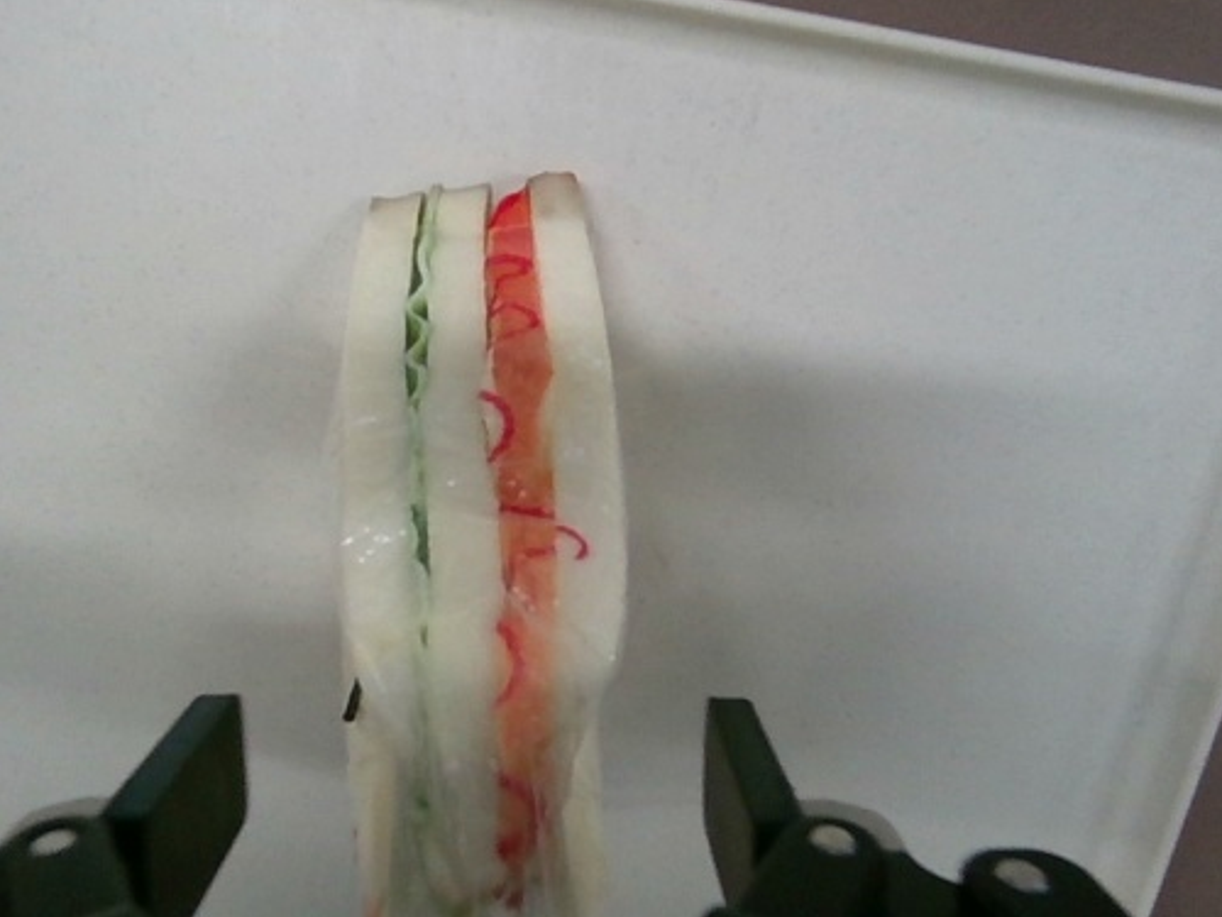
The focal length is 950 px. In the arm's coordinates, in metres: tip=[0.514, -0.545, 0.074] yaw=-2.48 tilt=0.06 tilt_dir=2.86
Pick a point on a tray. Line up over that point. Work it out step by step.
Tray: pixel (59, 311)
Going straight down, the gripper lands at: (481, 724)
Error right in the image ≈ -0.096 m
Error up in the image ≈ 0.066 m
Image right, in the arm's axes = (cos(yaw), sin(yaw)) = (cos(-2.48), sin(-2.48)) = (-0.789, -0.614)
Image up, in the arm's axes = (-sin(yaw), cos(yaw)) = (0.614, -0.789)
Move = error right × image right + error up × image up = -0.096 × (-0.789, -0.614) + 0.066 × (0.614, -0.789) = (0.116, 0.007) m
Target = tip + move = (0.514, -0.545) + (0.116, 0.007) = (0.630, -0.538) m
Distance to move = √(0.116² + 0.007²) = 0.116 m
Lined up before moving (within 0.02 m)? 0.116 ≥ 0.02, so no
